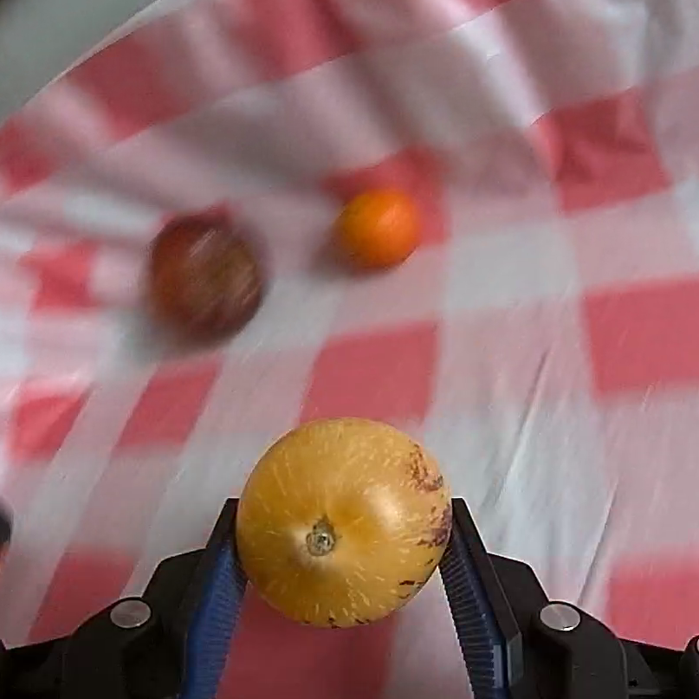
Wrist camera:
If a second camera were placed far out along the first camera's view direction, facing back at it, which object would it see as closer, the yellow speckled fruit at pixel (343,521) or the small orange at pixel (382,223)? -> the small orange
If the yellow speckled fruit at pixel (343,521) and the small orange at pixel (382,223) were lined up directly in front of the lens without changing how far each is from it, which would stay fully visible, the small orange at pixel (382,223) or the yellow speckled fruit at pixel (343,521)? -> the yellow speckled fruit
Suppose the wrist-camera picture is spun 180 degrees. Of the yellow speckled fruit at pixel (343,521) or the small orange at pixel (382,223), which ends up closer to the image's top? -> the yellow speckled fruit
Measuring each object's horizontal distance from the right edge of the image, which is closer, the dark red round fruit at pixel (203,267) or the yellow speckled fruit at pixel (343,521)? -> the yellow speckled fruit
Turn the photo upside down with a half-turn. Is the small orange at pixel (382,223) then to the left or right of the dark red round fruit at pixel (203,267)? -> left
